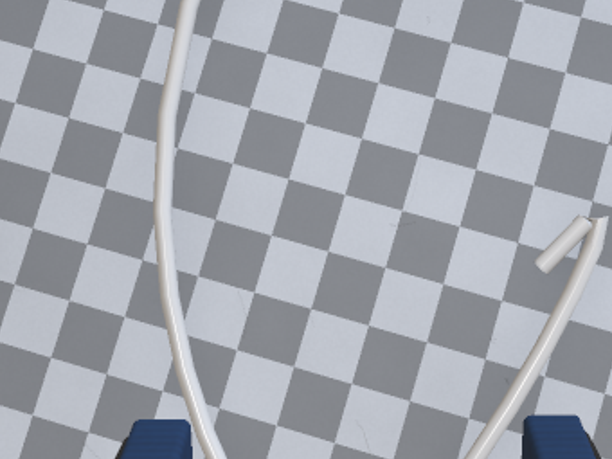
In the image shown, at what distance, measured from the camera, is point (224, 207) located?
0.265 meters

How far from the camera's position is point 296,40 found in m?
0.268

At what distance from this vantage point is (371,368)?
255 mm

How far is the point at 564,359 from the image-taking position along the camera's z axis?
0.250 m

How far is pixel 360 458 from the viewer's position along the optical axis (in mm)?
253

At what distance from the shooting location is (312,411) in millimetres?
256

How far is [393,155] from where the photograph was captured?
261mm

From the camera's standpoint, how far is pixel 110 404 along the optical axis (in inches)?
10.31

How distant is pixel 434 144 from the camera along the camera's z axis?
10.25 inches
